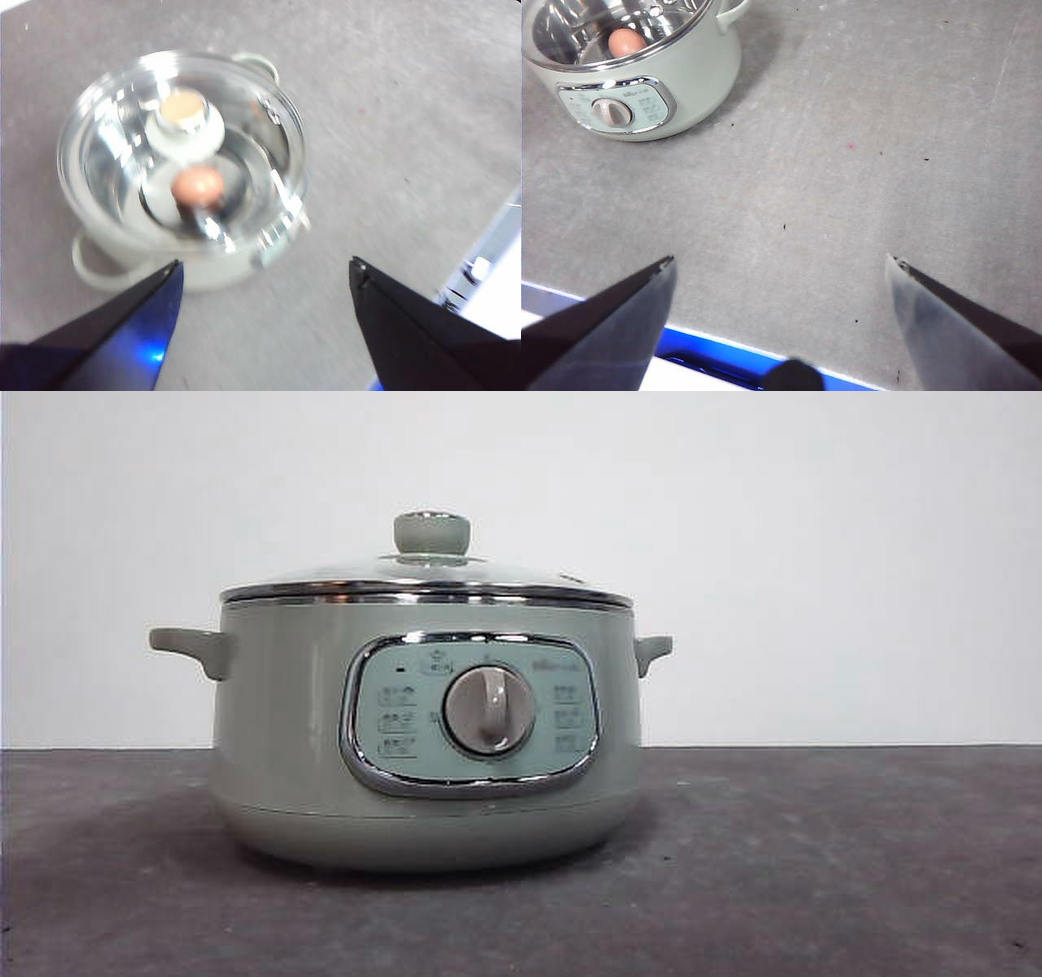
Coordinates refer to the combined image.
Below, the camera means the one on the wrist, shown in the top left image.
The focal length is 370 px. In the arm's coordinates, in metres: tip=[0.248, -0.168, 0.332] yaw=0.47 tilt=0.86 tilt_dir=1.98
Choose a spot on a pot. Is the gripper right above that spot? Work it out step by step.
Pot: at (184, 163)
Going straight down, the gripper lands at: (248, 358)
Gap right in the image ≈ -0.062 m
Gap up in the image ≈ 0.143 m
Image right, in the arm's axes = (cos(yaw), sin(yaw)) = (cos(0.47), sin(0.47)) = (0.892, 0.453)
Image up, in the arm's axes = (-sin(yaw), cos(yaw)) = (-0.453, 0.892)
Move = gap right × image right + gap up × image up = -0.062 × (0.892, 0.453) + 0.143 × (-0.453, 0.892) = (-0.120, 0.099) m
Target = tip + move = (0.248, -0.168) + (-0.120, 0.099) = (0.128, -0.069) m
Distance to move = √((-0.120)² + 0.099²) = 0.156 m
Lined up (within 0.02 m)? 0.156 ≥ 0.02, so no
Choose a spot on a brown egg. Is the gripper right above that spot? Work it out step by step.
Brown egg: at (198, 186)
Going straight down, the gripper lands at: (248, 358)
Gap right in the image ≈ -0.048 m
Gap up in the image ≈ 0.117 m
Image right, in the arm's axes = (cos(yaw), sin(yaw)) = (cos(0.47), sin(0.47)) = (0.892, 0.453)
Image up, in the arm's axes = (-sin(yaw), cos(yaw)) = (-0.453, 0.892)
Move = gap right × image right + gap up × image up = -0.048 × (0.892, 0.453) + 0.117 × (-0.453, 0.892) = (-0.096, 0.083) m
Target = tip + move = (0.248, -0.168) + (-0.096, 0.083) = (0.152, -0.085) m
Distance to move = √((-0.096)² + 0.083²) = 0.127 m
Lined up (within 0.02 m)? 0.127 ≥ 0.02, so no
